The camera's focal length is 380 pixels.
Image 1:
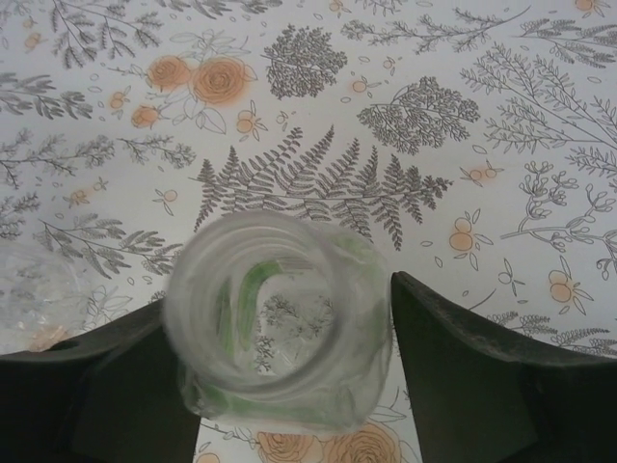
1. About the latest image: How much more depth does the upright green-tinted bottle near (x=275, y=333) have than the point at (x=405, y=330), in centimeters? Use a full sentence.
The camera's distance to the upright green-tinted bottle near (x=275, y=333) is greater than its distance to the point at (x=405, y=330) by 8.9cm.
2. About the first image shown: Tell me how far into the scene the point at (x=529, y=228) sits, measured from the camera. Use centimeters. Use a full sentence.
The distance between the lens and the point at (x=529, y=228) is 21.6cm.
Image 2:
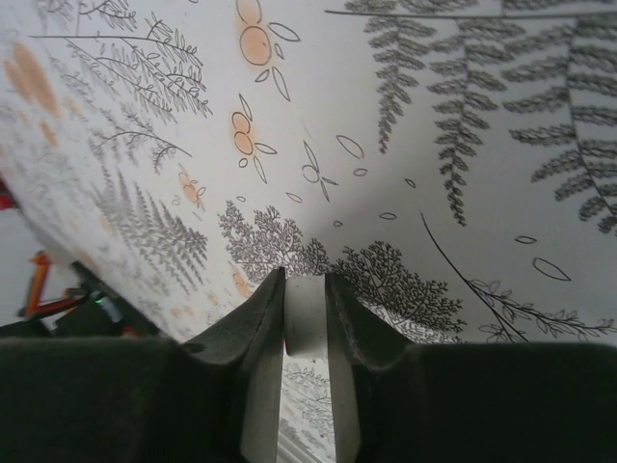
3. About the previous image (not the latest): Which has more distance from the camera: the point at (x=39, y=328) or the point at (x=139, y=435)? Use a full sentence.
When the point at (x=139, y=435) and the point at (x=39, y=328) are compared by camera distance, the farther is the point at (x=39, y=328).
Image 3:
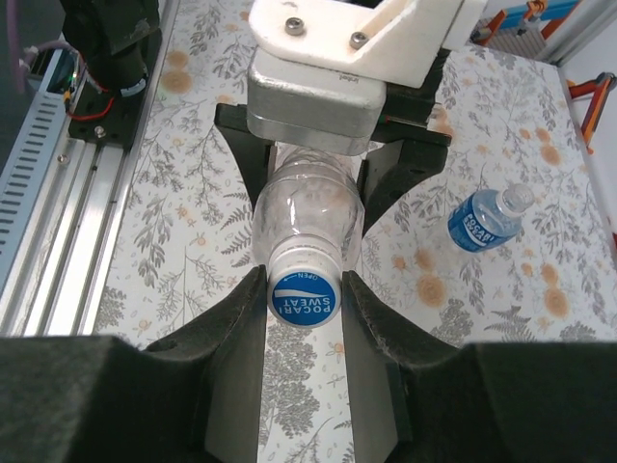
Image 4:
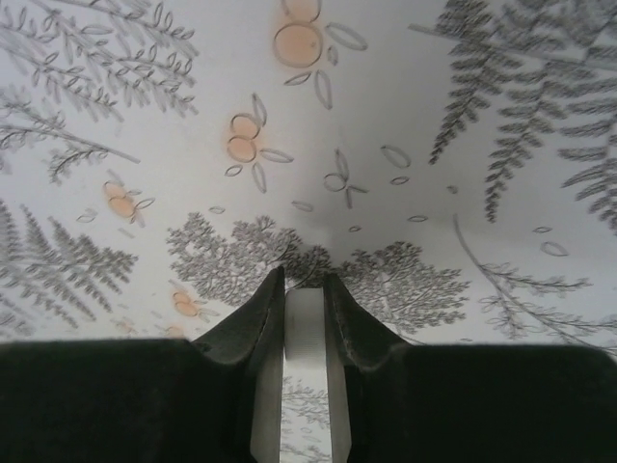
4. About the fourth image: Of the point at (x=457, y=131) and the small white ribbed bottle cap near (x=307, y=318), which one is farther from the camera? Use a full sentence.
As for the small white ribbed bottle cap near (x=307, y=318) and the point at (x=457, y=131), the farther away is the small white ribbed bottle cap near (x=307, y=318).
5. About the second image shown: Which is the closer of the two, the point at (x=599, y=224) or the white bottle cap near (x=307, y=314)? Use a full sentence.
Depth-wise, of the point at (x=599, y=224) and the white bottle cap near (x=307, y=314), the nearer is the point at (x=599, y=224).
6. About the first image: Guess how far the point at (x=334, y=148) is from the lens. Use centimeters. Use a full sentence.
From where the picture was taken, the point at (x=334, y=148) is about 24.3cm away.
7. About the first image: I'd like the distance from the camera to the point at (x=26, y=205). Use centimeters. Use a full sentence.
The depth at the point at (x=26, y=205) is 25.2cm.
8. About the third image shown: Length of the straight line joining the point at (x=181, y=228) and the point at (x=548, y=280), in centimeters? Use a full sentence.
In the real scene, the point at (x=181, y=228) and the point at (x=548, y=280) are separated by 50.4cm, point to point.
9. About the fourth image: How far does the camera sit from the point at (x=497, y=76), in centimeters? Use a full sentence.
The point at (x=497, y=76) is at a depth of 9.3cm.
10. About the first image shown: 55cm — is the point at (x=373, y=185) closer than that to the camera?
Yes.
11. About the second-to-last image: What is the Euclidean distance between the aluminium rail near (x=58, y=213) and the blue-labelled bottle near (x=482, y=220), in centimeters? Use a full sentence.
A straight line from the aluminium rail near (x=58, y=213) to the blue-labelled bottle near (x=482, y=220) would be 45.4cm long.
